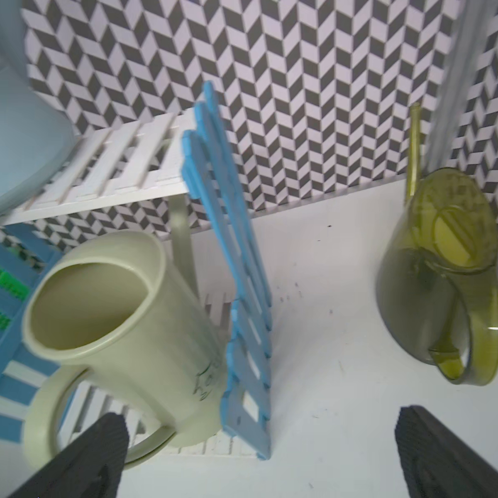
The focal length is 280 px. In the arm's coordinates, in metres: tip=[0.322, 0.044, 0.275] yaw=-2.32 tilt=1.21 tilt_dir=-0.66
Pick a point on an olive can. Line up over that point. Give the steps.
Olive can: pixel (439, 277)
Spot straight below the gripper: (295, 490)
Error right in the image ≈ 0.160 m
Error up in the image ≈ 0.135 m
Image right, in the arm's axes = (cos(yaw), sin(yaw)) = (cos(-2.32), sin(-2.32)) = (-0.681, -0.732)
Image up, in the arm's axes = (-sin(yaw), cos(yaw)) = (0.732, -0.681)
Move = error right × image right + error up × image up = 0.160 × (-0.681, -0.732) + 0.135 × (0.732, -0.681) = (-0.010, -0.209) m
Target = tip + move = (0.322, 0.044) + (-0.010, -0.209) = (0.312, -0.165) m
Length of the move = √((-0.010)² + (-0.209)²) = 0.209 m
Lined up to begin with (within 0.02 m)? 0.209 ≥ 0.02, so no
